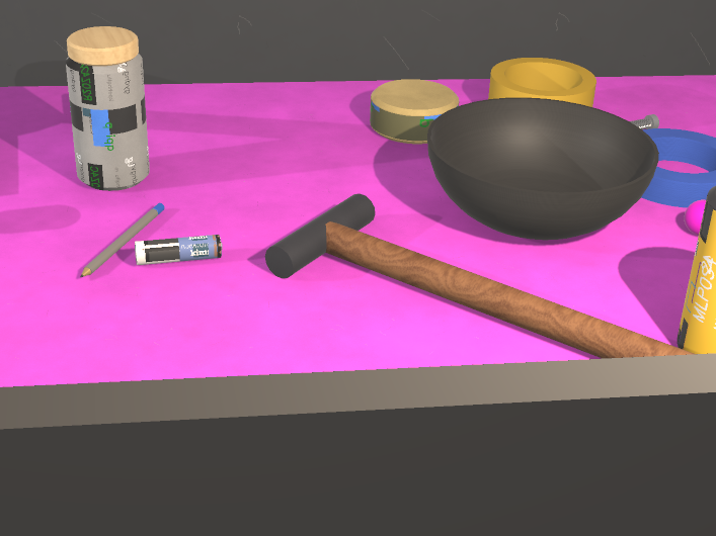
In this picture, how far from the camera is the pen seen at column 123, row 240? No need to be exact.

about 90 cm

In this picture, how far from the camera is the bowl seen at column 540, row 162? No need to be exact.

about 102 cm

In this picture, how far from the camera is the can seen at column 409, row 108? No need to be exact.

about 107 cm

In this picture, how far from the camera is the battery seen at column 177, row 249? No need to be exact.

about 87 cm

